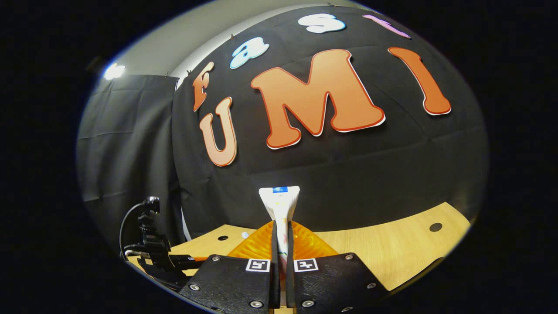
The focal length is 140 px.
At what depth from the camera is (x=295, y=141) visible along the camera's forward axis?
14.43 inches

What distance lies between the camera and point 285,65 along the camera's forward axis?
0.324 m

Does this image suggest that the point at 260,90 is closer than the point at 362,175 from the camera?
No

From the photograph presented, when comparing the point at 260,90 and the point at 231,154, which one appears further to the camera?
the point at 231,154

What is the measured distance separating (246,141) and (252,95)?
0.174m

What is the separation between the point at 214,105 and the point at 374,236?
2.630ft

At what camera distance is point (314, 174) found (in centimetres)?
36.3

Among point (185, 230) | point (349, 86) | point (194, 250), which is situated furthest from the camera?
point (185, 230)

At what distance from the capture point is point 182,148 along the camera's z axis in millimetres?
641

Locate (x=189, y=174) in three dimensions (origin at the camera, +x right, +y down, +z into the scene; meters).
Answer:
(-0.498, 0.080, 0.638)

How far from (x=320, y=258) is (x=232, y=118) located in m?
0.510

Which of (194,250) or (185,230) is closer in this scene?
(194,250)

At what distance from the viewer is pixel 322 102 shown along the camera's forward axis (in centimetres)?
30.3

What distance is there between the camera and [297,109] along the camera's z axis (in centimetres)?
33.9

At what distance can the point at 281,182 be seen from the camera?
1.377 ft

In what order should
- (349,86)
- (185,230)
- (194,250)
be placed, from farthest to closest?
(185,230), (194,250), (349,86)

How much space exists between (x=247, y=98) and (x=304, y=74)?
0.209m

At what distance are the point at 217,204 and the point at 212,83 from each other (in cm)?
68.3

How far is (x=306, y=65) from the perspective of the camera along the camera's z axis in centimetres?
29.3

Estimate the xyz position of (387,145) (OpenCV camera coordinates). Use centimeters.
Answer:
(24.8, -4.3, 25.2)

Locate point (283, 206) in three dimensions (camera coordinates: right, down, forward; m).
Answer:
(0.002, 0.053, 0.139)

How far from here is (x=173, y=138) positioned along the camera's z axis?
0.637 metres

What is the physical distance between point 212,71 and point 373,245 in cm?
101.0
